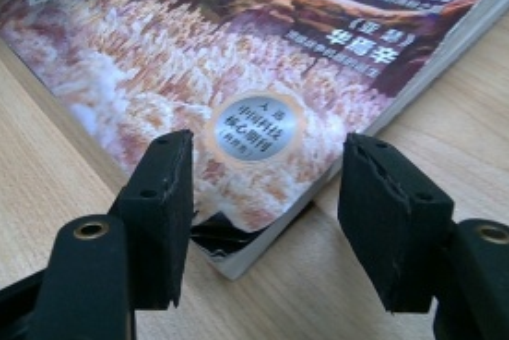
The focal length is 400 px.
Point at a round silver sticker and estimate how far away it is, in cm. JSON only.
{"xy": [257, 124], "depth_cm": 11.1}
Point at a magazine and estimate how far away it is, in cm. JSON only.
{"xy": [259, 37], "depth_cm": 14.5}
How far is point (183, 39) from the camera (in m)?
0.152
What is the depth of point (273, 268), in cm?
11.0
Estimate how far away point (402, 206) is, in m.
0.068
